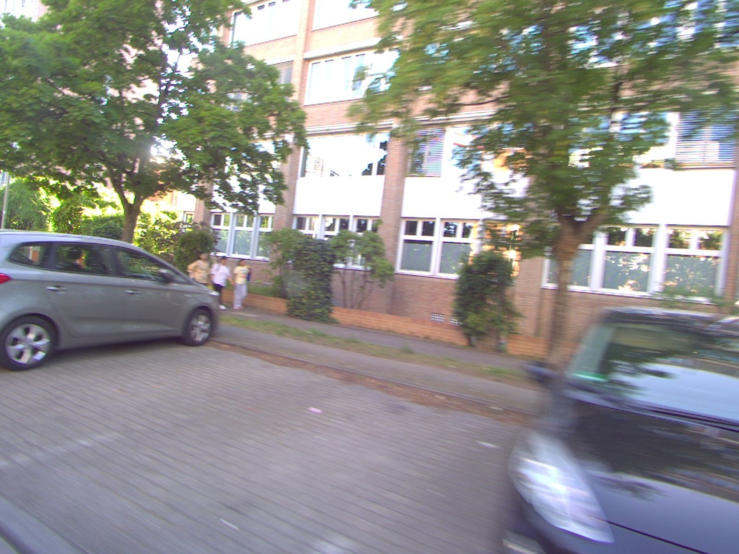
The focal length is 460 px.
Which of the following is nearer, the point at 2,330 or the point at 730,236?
the point at 2,330

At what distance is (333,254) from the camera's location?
13767mm

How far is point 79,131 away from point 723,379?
11.6m

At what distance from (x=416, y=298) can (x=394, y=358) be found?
31.0ft

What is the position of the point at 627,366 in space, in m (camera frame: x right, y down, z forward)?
(2.01, 0.67, 3.63)

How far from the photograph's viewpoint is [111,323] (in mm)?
6042

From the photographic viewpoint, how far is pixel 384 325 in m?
13.0

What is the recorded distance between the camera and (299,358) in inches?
284

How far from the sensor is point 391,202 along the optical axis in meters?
18.1

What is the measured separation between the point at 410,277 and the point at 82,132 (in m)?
11.7

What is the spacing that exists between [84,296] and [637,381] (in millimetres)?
6066

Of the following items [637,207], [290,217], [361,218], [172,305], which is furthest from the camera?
[290,217]

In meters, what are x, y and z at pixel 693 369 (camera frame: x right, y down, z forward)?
(2.83, 0.77, 4.09)

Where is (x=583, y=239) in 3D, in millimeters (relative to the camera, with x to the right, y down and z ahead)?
(3441, -572, 7532)

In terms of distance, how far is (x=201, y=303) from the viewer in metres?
7.55

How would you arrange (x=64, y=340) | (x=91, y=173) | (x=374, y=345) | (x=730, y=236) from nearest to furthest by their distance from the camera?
(x=64, y=340), (x=374, y=345), (x=730, y=236), (x=91, y=173)

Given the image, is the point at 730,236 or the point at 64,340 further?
the point at 730,236

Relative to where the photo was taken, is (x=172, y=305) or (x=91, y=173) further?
(x=91, y=173)

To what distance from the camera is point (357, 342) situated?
31.7ft

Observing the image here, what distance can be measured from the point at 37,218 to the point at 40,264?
107ft

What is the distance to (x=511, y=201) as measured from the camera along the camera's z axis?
23.6 feet

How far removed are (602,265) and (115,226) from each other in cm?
1890

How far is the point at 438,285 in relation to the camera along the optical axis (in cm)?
1734
